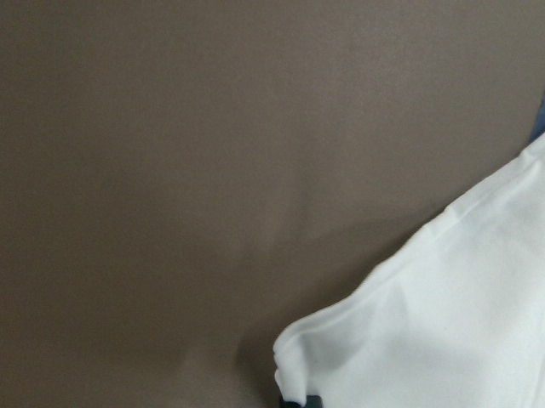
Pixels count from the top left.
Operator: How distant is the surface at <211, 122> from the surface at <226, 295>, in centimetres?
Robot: roughly 6.7 cm
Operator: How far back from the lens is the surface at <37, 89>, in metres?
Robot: roughly 0.135 m
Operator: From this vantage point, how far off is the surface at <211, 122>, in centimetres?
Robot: roughly 15.2 cm
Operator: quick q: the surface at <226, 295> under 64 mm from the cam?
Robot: no
